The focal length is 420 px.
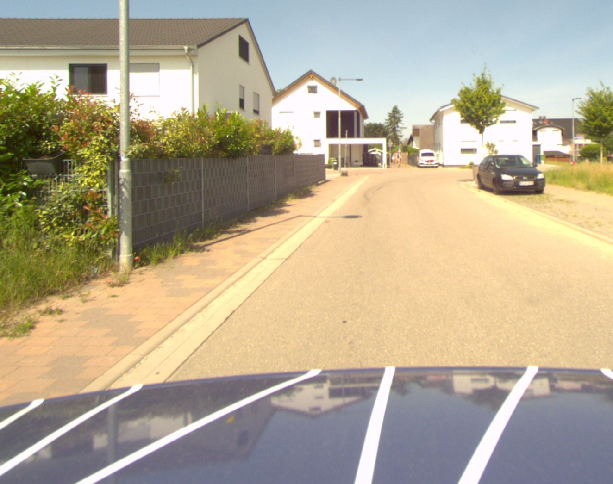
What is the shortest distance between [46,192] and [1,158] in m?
0.63

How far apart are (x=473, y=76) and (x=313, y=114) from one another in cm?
2404

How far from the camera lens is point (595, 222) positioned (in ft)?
28.1

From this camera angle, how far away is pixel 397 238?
26.8 feet

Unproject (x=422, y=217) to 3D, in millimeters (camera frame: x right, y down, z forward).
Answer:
(3029, -583, 10654)

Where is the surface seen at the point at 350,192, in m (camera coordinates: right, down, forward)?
(1.92, -1.99, 17.36)

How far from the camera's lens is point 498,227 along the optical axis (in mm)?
8839

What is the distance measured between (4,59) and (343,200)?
1542cm

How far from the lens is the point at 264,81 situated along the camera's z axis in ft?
89.9

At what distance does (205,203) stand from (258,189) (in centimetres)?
318

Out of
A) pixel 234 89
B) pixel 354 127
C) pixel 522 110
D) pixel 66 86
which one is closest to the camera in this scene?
pixel 66 86

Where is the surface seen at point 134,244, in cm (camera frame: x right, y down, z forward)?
(-234, -2, 672)

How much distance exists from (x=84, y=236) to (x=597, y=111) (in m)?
32.0

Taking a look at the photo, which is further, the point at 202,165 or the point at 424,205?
the point at 424,205

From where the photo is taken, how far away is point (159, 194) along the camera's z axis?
23.7 feet

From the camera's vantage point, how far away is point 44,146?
6154 mm

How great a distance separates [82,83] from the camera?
61.6 ft

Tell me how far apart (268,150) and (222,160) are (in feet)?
12.1

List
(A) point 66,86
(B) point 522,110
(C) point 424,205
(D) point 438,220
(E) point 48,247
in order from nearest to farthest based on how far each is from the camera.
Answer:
1. (E) point 48,247
2. (D) point 438,220
3. (C) point 424,205
4. (A) point 66,86
5. (B) point 522,110

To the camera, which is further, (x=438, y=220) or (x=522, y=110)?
(x=522, y=110)

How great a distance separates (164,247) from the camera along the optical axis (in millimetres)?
7422

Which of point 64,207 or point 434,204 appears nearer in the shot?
point 64,207

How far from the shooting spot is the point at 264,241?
8508 mm
